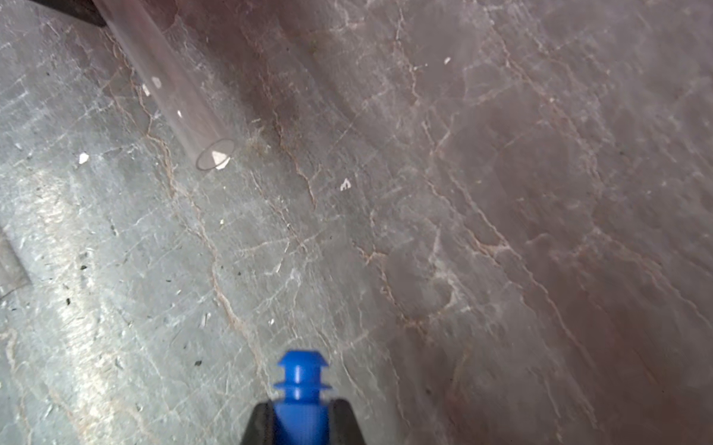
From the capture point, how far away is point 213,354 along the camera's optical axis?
0.546 ft

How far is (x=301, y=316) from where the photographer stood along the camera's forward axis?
17.6 cm

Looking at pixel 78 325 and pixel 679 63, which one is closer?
pixel 78 325

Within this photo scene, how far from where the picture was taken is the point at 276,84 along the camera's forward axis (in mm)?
190

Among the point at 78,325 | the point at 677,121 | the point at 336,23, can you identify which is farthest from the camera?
the point at 677,121

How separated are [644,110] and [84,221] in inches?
10.81

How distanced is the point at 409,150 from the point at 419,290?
0.202 feet

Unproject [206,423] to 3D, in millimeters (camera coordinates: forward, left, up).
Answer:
(162, 63, -78)

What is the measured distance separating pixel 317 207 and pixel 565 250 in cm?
11.5

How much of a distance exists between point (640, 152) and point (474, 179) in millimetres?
84

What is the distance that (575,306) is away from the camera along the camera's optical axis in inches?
7.85

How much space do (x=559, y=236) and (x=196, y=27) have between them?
0.198 meters

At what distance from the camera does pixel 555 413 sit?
190 mm

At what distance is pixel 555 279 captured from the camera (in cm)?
20.0

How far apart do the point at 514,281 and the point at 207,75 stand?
0.170m

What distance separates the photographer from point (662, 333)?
205 millimetres

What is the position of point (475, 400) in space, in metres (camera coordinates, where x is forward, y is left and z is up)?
(0.184, -0.049, -0.071)

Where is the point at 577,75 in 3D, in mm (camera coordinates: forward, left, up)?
(219, -108, 70)

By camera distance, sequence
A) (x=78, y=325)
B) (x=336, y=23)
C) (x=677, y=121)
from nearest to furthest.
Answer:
(x=78, y=325)
(x=336, y=23)
(x=677, y=121)

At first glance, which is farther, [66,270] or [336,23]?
[336,23]

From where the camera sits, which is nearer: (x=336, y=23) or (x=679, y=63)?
(x=336, y=23)

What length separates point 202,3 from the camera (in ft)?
0.622

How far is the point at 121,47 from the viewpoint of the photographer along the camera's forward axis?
0.178 m
